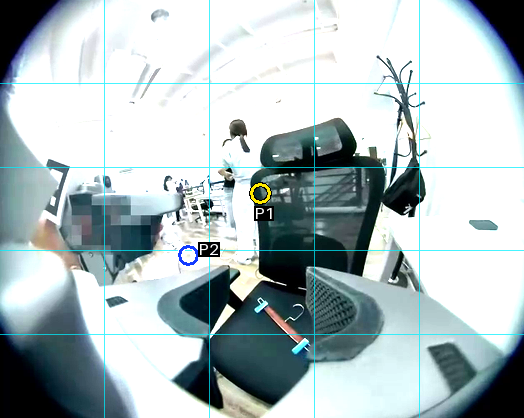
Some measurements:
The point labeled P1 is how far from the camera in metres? 0.58 metres
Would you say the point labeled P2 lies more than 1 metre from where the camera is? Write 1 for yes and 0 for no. 1
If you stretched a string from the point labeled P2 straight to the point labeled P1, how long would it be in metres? 1.84 metres
